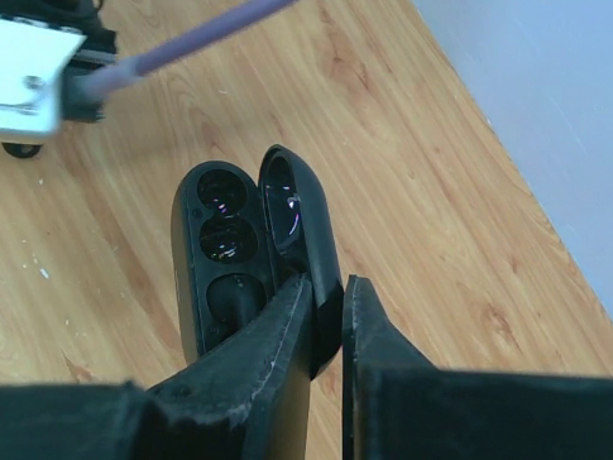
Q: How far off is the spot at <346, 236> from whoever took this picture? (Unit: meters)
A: Depth: 0.499 m.
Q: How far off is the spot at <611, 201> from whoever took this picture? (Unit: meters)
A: Depth: 0.548 m.
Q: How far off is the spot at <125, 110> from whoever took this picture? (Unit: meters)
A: Depth: 0.459 m.
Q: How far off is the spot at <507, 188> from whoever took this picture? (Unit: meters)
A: Depth: 0.607 m.
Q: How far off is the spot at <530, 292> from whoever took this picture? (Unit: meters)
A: Depth: 0.563 m.
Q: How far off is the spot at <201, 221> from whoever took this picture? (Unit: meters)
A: Depth: 0.152 m.
